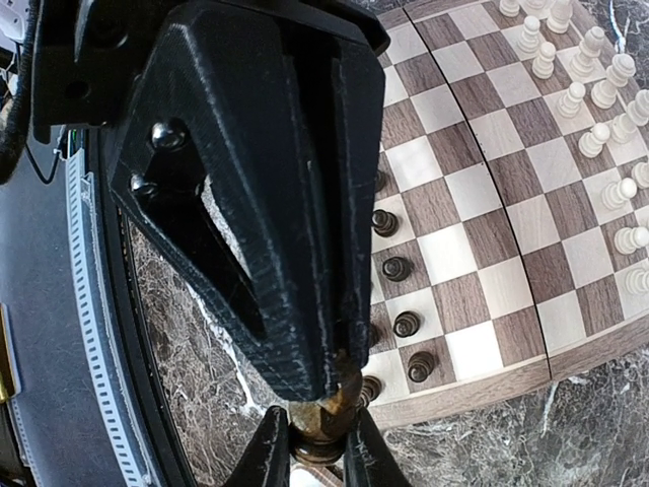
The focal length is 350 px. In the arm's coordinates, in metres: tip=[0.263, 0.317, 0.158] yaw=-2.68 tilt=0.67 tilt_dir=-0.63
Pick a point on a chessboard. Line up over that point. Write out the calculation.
Chessboard: pixel (517, 296)
Spot straight below the gripper: (316, 420)
Error right in the image ≈ 0.083 m
Error up in the image ≈ 0.032 m
Image right, in the arm's axes = (cos(yaw), sin(yaw)) = (cos(-2.68), sin(-2.68)) = (-0.895, -0.445)
Image up, in the arm's axes = (-sin(yaw), cos(yaw)) = (0.445, -0.895)
Move = error right * image right + error up * image up = 0.083 * (-0.895, -0.445) + 0.032 * (0.445, -0.895) = (-0.060, -0.066) m
Target = tip + move = (0.263, 0.317) + (-0.060, -0.066) = (0.203, 0.251) m
Length of the move = sqrt((-0.060)^2 + (-0.066)^2) = 0.089 m
Lined up to begin with (within 0.02 m)? 0.089 >= 0.02, so no
